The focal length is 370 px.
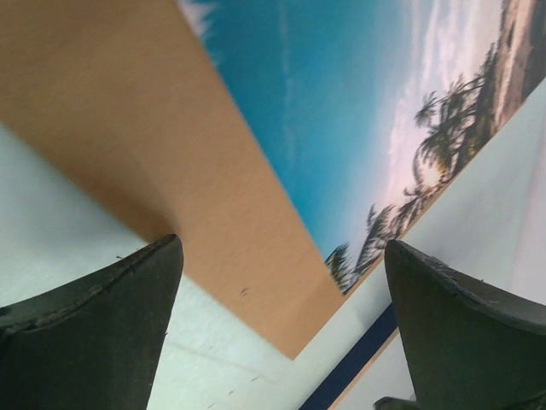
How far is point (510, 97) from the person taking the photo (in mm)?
302

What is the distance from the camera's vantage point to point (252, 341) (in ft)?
0.769

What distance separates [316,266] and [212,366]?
0.289 feet

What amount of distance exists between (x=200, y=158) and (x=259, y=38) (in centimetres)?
5.1

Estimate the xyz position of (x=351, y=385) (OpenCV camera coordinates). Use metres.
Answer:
(0.074, 0.170, 0.341)

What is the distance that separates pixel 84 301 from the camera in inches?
3.48

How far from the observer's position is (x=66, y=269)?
0.446 feet

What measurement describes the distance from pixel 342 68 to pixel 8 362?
0.162 meters

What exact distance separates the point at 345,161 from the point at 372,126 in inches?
1.00

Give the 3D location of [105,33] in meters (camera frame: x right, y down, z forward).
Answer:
(-0.049, -0.050, 0.108)

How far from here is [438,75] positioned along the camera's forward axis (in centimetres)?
22.3

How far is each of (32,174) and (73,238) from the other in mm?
28

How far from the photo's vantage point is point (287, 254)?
0.212m

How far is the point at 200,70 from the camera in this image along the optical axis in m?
0.131

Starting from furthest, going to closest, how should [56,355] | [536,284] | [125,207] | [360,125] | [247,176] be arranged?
1. [536,284]
2. [360,125]
3. [247,176]
4. [125,207]
5. [56,355]

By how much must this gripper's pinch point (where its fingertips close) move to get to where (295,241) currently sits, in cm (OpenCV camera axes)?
(1.1, 0.2, 6.1)

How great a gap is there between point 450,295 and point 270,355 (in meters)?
0.191

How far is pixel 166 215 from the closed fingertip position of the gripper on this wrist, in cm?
4.7

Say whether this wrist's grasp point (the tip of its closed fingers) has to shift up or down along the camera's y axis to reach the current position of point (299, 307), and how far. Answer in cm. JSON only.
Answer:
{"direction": "down", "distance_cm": 5.0}

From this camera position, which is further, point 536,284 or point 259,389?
point 536,284

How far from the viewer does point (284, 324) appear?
0.244m

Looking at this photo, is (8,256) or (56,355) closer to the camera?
(56,355)

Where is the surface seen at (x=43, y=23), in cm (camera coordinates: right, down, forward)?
(-6.1, -4.9, 9.9)

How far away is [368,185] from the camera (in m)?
0.231

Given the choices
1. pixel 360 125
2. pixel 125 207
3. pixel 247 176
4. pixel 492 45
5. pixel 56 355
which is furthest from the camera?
pixel 492 45

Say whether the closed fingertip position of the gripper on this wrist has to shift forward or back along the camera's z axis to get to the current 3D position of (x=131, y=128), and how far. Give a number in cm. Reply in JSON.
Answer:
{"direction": "back", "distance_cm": 2.4}
